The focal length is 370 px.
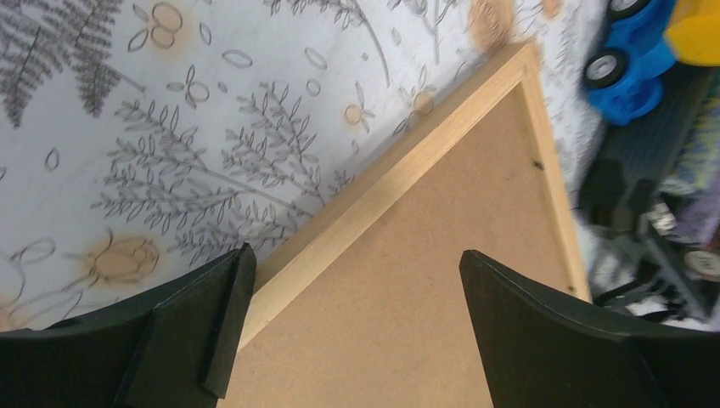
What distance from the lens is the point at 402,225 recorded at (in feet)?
0.619

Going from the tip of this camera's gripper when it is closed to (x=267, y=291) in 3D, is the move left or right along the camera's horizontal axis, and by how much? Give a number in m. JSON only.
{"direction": "left", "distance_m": 0.036}

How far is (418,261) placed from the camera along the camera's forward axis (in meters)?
0.202

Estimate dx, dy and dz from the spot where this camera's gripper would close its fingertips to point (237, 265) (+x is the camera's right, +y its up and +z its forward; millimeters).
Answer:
(-42, -2, -20)

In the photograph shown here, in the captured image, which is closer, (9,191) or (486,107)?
(9,191)

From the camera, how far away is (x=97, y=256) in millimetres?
123

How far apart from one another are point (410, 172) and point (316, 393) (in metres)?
0.120

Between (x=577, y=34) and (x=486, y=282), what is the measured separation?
21.4cm

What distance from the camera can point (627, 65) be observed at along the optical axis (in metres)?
0.238

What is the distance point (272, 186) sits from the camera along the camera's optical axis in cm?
15.1

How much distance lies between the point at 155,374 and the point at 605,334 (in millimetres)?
90

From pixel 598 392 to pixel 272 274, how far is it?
115 mm

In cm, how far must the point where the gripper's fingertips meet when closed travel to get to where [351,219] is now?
1.8

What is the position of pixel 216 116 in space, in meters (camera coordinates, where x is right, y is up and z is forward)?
(-0.053, 0.033, 0.133)

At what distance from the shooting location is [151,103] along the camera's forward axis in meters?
0.121

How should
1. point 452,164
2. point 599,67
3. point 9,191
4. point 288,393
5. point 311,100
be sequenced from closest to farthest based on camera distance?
point 9,191 → point 311,100 → point 288,393 → point 452,164 → point 599,67

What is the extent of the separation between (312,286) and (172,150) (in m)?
0.081

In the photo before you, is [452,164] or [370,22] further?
[452,164]

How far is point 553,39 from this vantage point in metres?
0.229

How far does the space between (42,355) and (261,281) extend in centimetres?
9.8

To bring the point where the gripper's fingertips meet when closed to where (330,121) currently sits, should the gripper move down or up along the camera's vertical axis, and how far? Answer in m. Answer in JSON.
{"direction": "up", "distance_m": 0.056}

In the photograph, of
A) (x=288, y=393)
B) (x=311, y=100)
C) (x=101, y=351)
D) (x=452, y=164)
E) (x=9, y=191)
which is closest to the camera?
(x=101, y=351)

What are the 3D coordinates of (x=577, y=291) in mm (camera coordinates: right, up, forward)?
(184, -71, 308)

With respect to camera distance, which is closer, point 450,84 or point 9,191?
point 9,191

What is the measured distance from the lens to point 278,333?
0.162 meters

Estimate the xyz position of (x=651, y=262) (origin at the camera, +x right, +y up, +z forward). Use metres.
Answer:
(0.243, -0.045, 0.302)

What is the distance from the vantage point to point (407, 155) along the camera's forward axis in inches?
6.68
